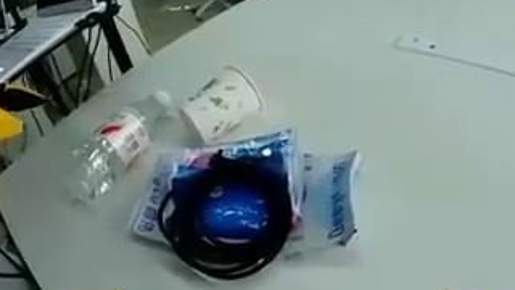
To push the cup closer to the bottle near (121, 140), which way in the camera image should the gripper shove it, right or left?

left

In a mirror-image copy of this picture, where would the cup be relative to the bottle near (121, 140): right or left?

left

